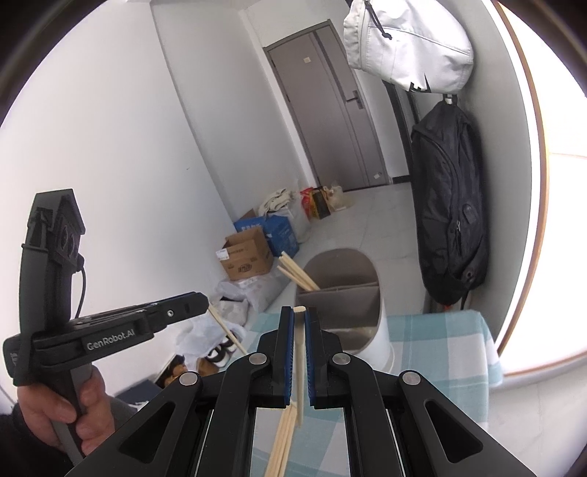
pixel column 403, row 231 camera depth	54.8 inches
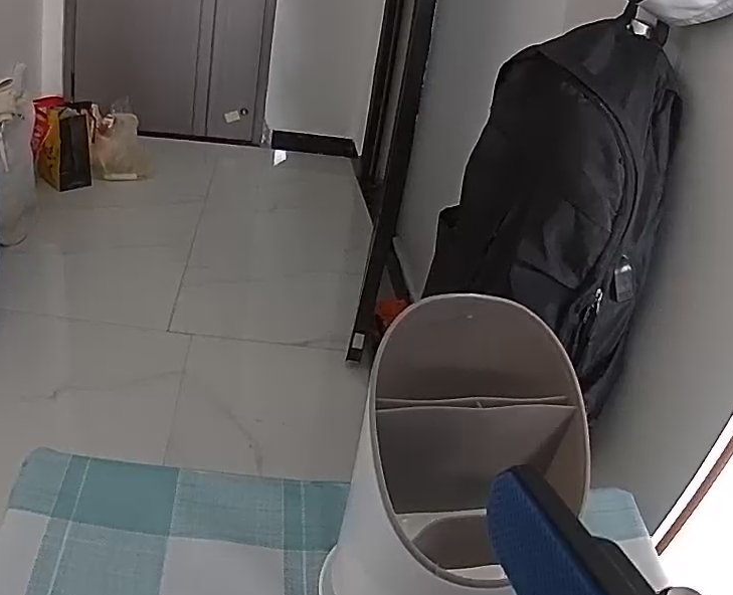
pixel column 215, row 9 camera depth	86.9 inches
